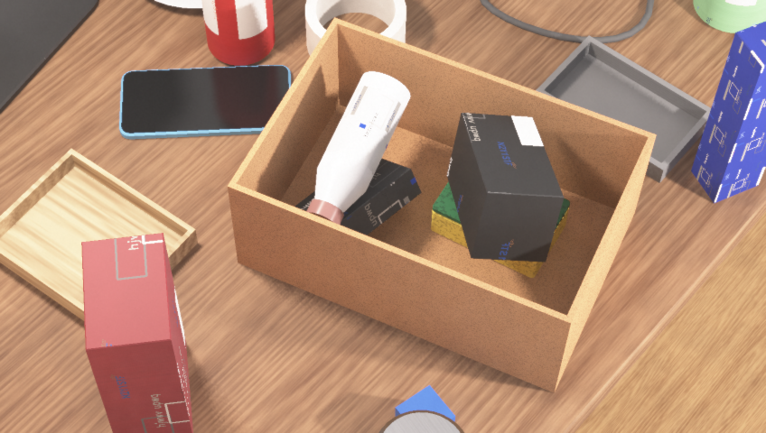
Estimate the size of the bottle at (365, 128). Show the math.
Physical size ~ 13.8 cm
Edges: (323, 217), (390, 77)
Apparent size = sqrt((390 - 323)**2 + (217 - 77)**2) = 155 px
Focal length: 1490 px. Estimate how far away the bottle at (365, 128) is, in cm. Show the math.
Distance = focal length * physical size / apparent size = 1490 * 13.8 / 155 = 132.7 cm
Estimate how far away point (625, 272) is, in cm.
131.5
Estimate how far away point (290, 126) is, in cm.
129.6
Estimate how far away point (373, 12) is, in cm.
147.0
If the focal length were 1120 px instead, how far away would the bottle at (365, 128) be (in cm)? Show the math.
Distance = focal length * physical size / apparent size = 1120 * 13.8 / 155 = 99.7 cm
